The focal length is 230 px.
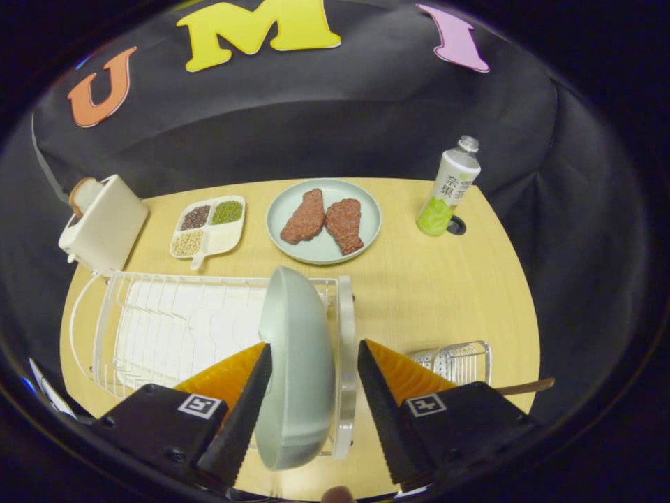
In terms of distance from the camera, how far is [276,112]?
0.431 metres

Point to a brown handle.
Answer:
[526,385]

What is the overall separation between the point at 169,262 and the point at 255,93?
1.581 feet

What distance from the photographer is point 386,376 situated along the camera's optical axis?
0.314ft

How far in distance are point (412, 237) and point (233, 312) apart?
0.352 meters

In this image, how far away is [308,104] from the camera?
42.0cm

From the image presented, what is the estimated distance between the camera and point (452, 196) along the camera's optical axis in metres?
0.317

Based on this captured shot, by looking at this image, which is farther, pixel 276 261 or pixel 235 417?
pixel 276 261

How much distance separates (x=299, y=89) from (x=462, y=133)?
45.7 centimetres

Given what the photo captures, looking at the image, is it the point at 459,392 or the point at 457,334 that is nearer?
the point at 459,392

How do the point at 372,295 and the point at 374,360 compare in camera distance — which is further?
the point at 372,295

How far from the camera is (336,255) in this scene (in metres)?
0.384

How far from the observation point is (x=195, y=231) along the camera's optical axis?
1.352 feet

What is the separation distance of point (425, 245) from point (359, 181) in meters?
0.248

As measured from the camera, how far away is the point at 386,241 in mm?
410

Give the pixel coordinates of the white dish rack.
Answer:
(170,328)

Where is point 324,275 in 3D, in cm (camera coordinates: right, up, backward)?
(-1.7, -4.5, -36.3)

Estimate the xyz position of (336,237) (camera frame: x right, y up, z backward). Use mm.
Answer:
(2, 28, -398)

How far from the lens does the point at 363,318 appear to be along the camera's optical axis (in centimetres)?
31.9
